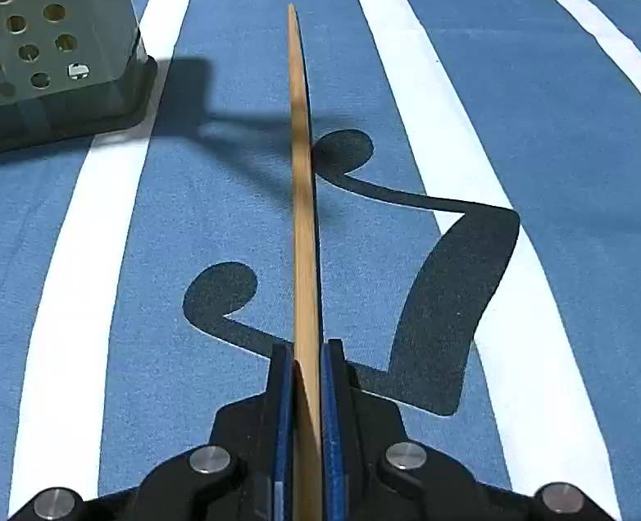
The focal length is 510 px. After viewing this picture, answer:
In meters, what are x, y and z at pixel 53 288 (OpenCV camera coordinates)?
(-0.089, 0.010, 0.152)

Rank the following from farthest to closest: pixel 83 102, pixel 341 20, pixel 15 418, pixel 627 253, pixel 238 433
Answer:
pixel 341 20
pixel 83 102
pixel 627 253
pixel 15 418
pixel 238 433

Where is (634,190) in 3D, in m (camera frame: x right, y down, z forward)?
(0.121, -0.025, 0.166)

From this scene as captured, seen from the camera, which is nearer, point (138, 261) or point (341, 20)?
point (138, 261)

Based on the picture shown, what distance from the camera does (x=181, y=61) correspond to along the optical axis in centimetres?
23.3

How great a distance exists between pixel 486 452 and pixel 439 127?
12.5 cm

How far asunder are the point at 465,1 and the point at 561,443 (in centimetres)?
25.1

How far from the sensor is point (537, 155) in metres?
0.180

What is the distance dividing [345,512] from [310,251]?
0.302ft

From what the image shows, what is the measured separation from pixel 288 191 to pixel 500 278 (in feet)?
0.251

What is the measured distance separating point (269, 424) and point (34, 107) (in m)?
0.181

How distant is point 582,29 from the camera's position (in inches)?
9.64

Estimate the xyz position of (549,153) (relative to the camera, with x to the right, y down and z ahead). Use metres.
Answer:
(0.090, -0.041, 0.180)

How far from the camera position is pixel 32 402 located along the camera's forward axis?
12.7 centimetres

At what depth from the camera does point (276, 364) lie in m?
0.109

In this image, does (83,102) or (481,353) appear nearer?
(481,353)

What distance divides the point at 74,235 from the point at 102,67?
0.230 ft

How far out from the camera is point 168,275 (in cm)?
15.4

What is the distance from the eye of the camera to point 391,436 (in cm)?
8.6

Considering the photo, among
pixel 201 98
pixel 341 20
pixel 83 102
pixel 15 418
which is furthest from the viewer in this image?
pixel 341 20

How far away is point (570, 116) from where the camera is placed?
0.639 feet

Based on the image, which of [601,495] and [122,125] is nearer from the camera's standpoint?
[601,495]

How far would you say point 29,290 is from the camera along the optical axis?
0.499ft
